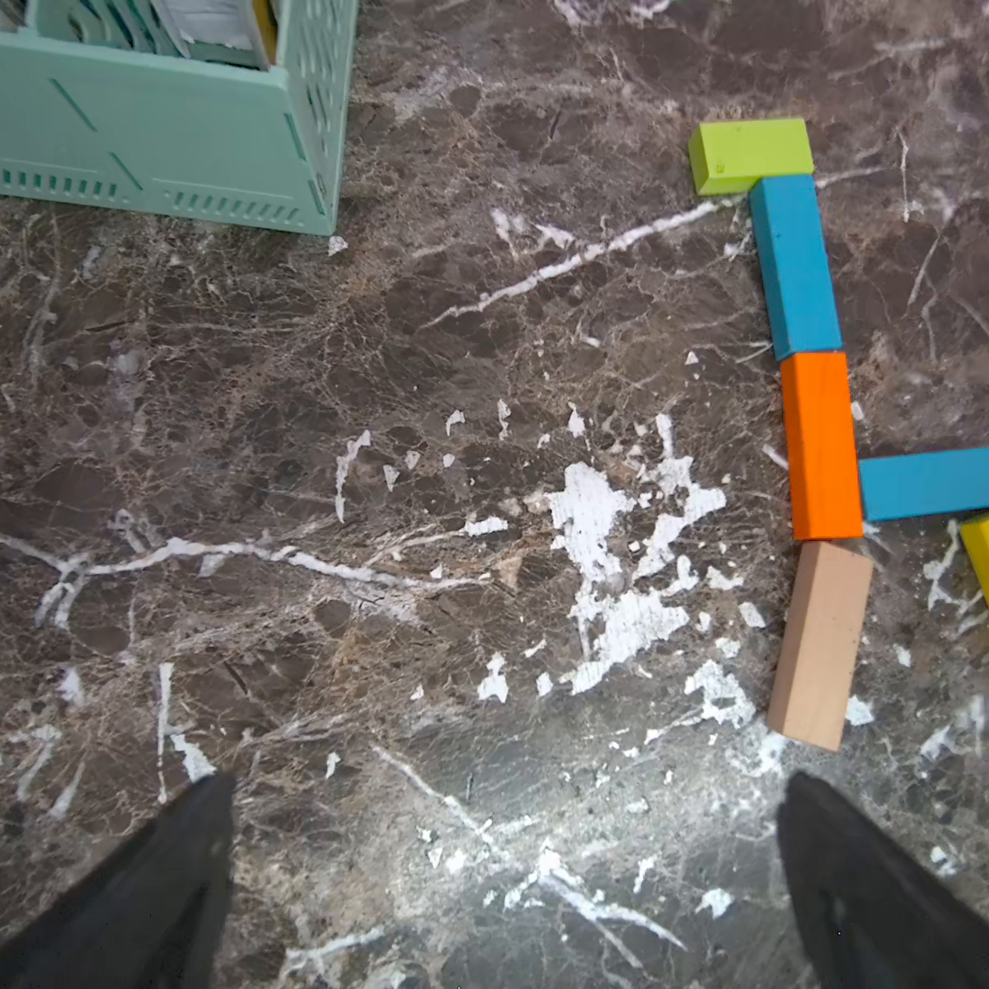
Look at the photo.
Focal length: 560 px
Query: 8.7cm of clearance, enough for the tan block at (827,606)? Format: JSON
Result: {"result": true}
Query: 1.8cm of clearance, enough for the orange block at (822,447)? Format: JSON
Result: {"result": false}
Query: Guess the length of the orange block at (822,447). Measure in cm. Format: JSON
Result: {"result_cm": 8.9}
